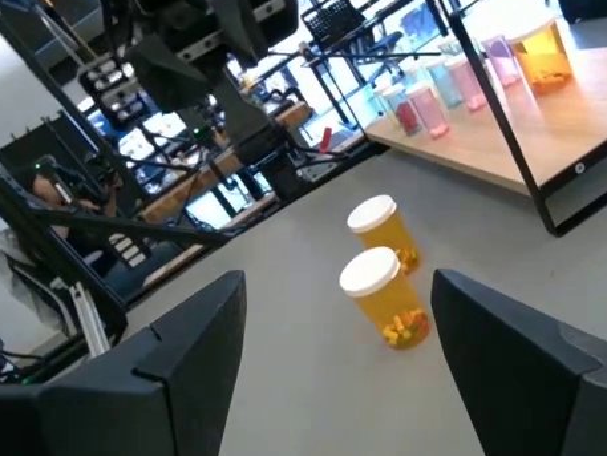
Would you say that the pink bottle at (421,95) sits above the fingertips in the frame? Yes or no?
Yes.
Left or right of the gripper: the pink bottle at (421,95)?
right
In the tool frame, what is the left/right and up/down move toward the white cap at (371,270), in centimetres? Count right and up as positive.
[+3.5, -8.9]
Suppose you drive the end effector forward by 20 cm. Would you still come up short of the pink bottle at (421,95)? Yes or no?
Yes.
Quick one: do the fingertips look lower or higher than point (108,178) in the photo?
Lower.
